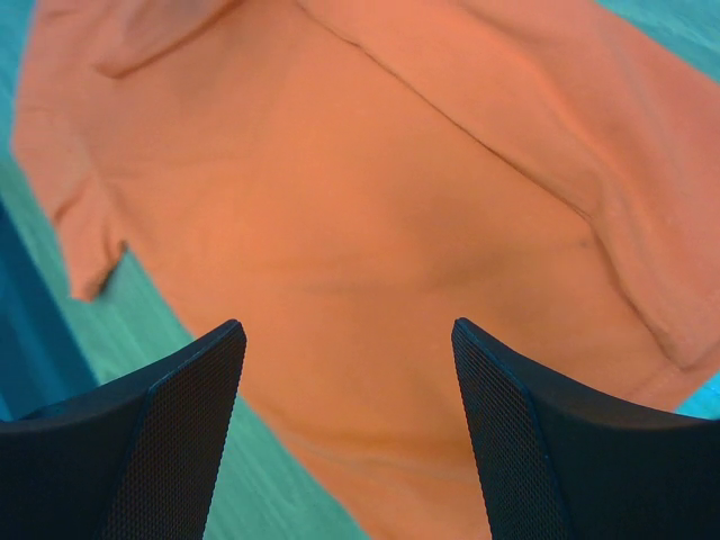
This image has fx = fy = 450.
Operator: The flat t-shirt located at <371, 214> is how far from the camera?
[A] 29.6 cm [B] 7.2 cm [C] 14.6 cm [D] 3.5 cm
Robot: [A] 29.6 cm
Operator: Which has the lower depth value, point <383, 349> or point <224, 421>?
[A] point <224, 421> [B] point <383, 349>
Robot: [A] point <224, 421>
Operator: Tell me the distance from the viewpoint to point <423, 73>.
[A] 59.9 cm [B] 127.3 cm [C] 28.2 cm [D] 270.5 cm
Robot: [C] 28.2 cm
